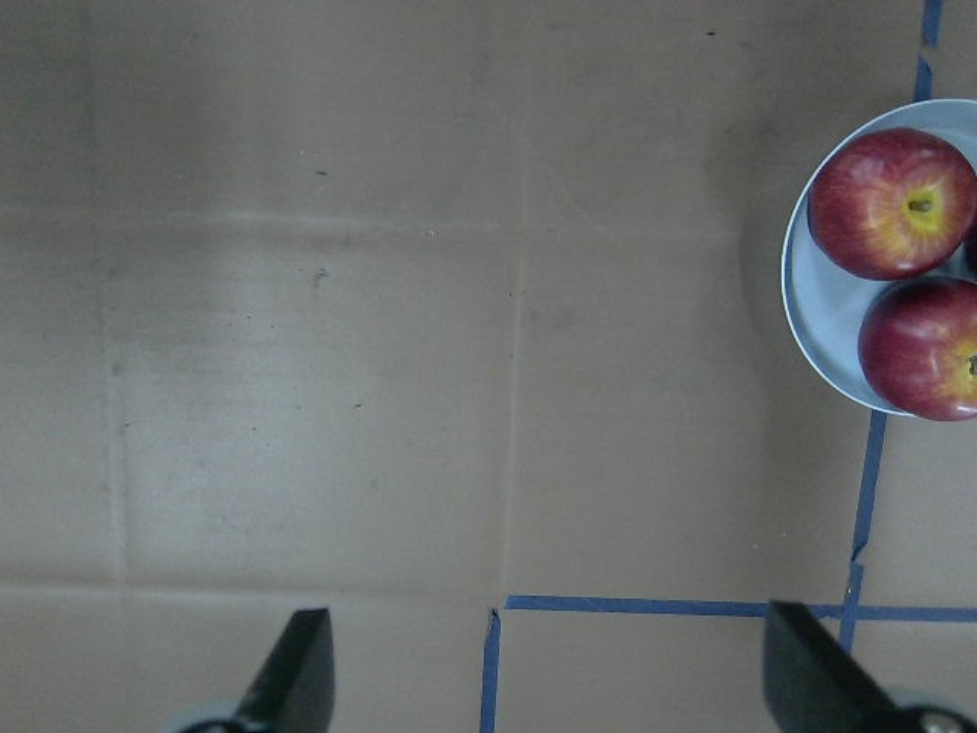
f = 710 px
Looking at the image, how far left or right of the fingertips is the apple at <893, 197> (mm)? No need to be exact. Answer in a sentence.
My estimate is 190 millimeters right.
If the end effector travels 400 millimeters straight along where it's pointed, does it stop short of the apple at <893, 197>? (yes/no)
No
